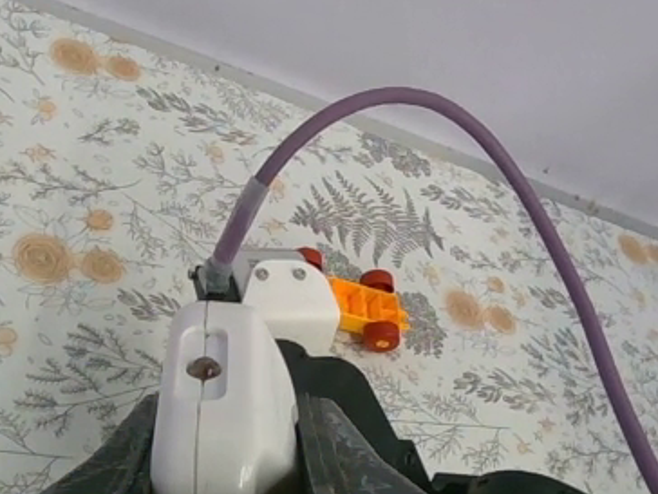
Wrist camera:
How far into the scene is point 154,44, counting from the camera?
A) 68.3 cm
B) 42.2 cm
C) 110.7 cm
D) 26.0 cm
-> A
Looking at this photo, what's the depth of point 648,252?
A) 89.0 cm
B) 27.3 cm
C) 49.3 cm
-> A
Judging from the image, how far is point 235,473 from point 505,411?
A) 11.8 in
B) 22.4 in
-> B
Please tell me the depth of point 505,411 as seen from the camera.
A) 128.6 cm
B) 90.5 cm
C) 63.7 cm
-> C
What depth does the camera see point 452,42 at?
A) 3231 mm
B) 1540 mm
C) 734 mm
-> C
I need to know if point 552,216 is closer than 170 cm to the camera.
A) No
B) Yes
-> B
